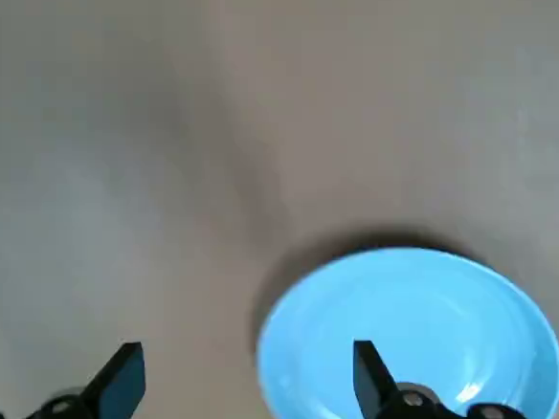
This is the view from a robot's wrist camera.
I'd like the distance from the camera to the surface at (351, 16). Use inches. 8.4 inches
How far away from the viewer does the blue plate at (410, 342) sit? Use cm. 26.8 centimeters
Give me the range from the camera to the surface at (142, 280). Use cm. 29.0 centimeters
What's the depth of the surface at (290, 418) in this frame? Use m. 0.286 meters
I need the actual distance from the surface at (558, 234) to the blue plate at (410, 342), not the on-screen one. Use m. 0.118 meters
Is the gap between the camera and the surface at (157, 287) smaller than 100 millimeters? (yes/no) no
